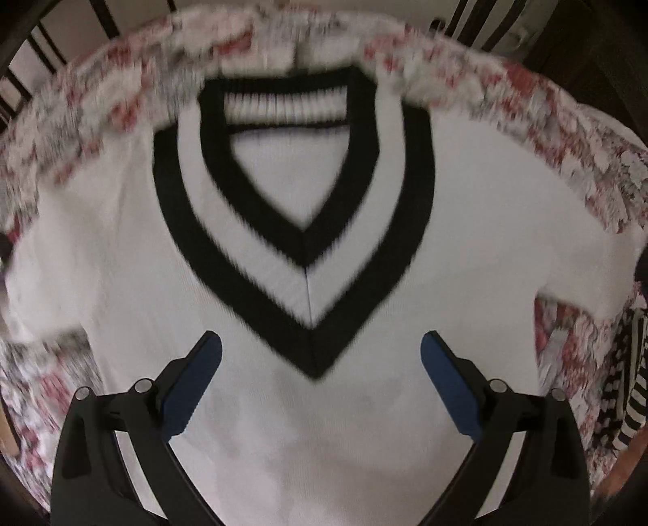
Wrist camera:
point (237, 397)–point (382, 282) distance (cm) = 13
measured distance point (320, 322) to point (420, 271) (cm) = 8
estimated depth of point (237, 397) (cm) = 15
